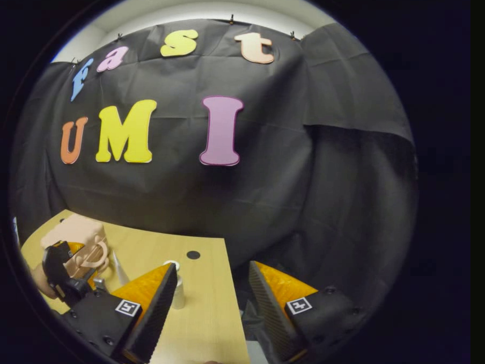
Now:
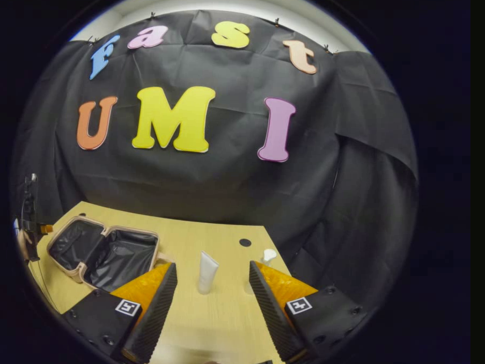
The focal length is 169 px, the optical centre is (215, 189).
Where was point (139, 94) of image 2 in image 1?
[100, 114]
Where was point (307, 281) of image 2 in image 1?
hidden
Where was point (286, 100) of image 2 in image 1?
[231, 96]
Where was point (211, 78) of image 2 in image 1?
[155, 90]
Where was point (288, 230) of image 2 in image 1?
[254, 243]
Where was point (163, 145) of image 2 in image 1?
[117, 158]
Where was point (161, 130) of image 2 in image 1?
[114, 144]
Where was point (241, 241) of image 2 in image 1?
[189, 254]
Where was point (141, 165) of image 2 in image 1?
[103, 177]
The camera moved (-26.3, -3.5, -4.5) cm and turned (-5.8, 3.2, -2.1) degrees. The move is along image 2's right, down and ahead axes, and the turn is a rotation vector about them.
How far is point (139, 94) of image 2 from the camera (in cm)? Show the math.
Same point in image 1: (100, 114)
Lens distortion: too large to triangulate
Estimated depth ≈ 59.1 cm
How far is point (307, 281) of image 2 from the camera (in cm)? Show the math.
Same point in image 1: hidden, so can't triangulate
Estimated depth ≈ 85.7 cm
